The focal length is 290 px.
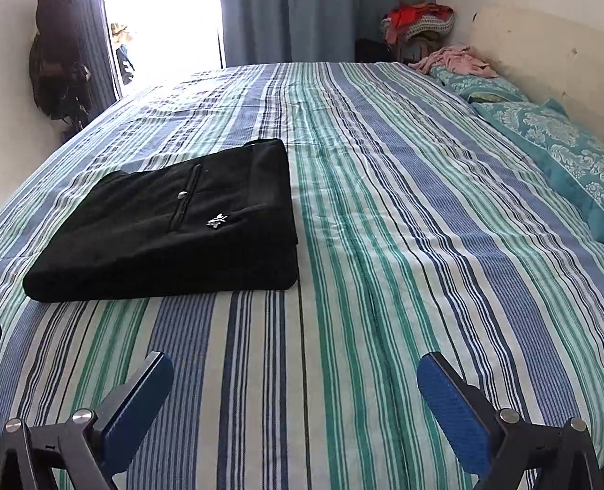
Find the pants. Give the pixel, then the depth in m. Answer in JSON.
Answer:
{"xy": [177, 230], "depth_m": 0.246}

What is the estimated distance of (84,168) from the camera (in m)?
0.52

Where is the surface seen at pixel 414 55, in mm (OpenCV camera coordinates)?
(860, -1475, 1742)

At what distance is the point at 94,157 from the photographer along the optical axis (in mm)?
555

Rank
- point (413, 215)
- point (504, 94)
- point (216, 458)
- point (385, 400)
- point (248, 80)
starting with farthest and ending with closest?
1. point (248, 80)
2. point (504, 94)
3. point (413, 215)
4. point (385, 400)
5. point (216, 458)

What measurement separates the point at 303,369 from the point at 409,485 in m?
0.11

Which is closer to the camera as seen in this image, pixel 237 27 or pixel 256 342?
pixel 256 342

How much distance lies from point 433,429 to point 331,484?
7.8cm

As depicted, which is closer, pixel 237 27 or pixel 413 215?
pixel 413 215

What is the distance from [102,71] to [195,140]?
2364 millimetres

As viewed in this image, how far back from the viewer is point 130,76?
7.472 feet

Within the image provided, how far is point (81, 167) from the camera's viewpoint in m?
0.52

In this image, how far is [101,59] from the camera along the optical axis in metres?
1.68

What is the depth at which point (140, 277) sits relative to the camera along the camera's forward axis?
22.9 cm

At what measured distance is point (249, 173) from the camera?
0.30 metres

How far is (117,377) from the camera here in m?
0.18

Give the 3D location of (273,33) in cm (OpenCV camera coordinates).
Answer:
(-20.6, -166.3, 180.8)

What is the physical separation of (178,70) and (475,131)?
2953mm
